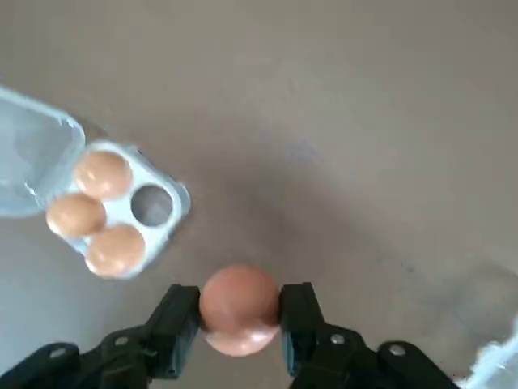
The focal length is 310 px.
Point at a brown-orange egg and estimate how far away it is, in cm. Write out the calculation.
Location: (239, 308)
Opposite edges: (239, 264), (239, 356)
Apparent size = 356 - 264 = 92 px
Actual size ≈ 3.7 cm
Distance from the camera = focal length * actual size / apparent size = 310 * 3.7 / 92 = 12.5 cm
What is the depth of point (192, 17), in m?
0.278
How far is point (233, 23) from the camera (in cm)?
27.6
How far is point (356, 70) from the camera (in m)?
0.272
